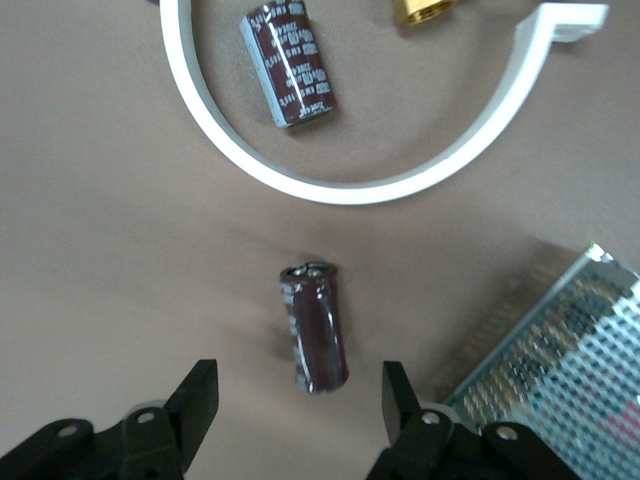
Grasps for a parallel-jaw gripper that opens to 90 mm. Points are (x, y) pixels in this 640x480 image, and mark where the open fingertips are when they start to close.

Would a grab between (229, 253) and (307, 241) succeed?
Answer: No

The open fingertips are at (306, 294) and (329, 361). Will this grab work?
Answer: No

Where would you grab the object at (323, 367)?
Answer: [[274, 324], [361, 315]]

